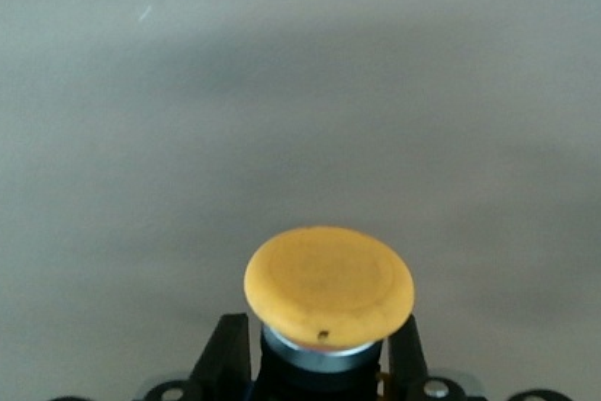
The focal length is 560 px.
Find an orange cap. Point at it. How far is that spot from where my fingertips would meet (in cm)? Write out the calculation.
Where the fingertips would meet: at (317, 342), depth ~ 16.4 cm
Orange cap: at (330, 288), depth ~ 13.0 cm
Ahead = object depth - fingertip depth = 13.0 - 16.4 = -3.4 cm
Right of the fingertips ~ 0.5 cm
Down from the fingertips ~ -2.5 cm
Straight-line distance = sqrt(ahead**2 + right**2 + down**2) = sqrt((-3.4)**2 + 0.5**2 + (-2.5)**2) = 4.2 cm
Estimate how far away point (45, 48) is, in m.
0.26
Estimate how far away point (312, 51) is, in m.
0.24
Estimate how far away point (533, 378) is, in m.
0.25
